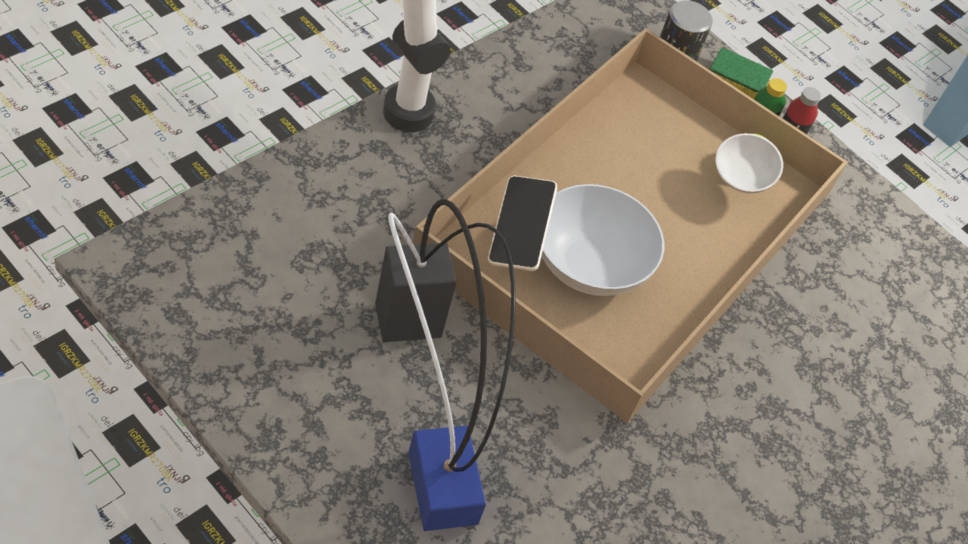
- I'd like the distance from the camera to the surface at (704, 85). Tell me briefly.
- That's 2.25 m.
- I want to know how far the can at pixel (687, 27) is from the camera. Tell me briefly.
- 2.23 m or so.
- How far would I have to move to get from the bowl at pixel (749, 163) to the can at pixel (687, 27) in a straight line? Tell me briefly.
- About 0.26 m apart.
